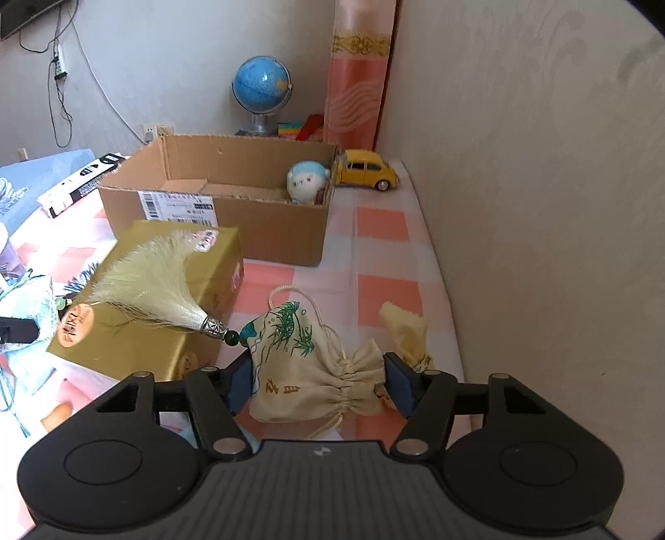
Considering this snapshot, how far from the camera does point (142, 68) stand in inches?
35.09

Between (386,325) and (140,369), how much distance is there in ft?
0.487

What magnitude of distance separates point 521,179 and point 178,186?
0.367 m

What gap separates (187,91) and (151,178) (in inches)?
40.00

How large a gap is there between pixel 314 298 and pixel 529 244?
0.544ft

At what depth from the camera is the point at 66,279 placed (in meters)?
0.236

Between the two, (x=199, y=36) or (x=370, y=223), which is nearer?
(x=370, y=223)

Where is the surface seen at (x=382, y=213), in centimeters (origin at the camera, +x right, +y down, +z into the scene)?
(6.7, -8.3, 34.8)

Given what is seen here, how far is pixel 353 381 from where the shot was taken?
13.3cm

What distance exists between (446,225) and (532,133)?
0.483 ft

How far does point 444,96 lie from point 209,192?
30.6 cm

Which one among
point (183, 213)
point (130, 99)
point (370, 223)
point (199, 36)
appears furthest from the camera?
point (130, 99)

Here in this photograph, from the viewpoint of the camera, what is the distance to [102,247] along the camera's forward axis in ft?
0.893

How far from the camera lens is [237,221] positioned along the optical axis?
0.796 ft

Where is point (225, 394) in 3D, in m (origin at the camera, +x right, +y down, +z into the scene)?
(-0.031, 0.035, 0.090)

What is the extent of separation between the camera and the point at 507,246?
18.1 cm

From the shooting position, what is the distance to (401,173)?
17.38 inches

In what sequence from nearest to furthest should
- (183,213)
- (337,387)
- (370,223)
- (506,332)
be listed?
(337,387)
(506,332)
(183,213)
(370,223)

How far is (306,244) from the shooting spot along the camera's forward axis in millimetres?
254

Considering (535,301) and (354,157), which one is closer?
(535,301)

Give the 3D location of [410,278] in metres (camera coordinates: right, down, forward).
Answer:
(0.079, -0.006, 0.275)

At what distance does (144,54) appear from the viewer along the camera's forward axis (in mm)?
848

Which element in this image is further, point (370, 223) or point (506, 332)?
point (370, 223)
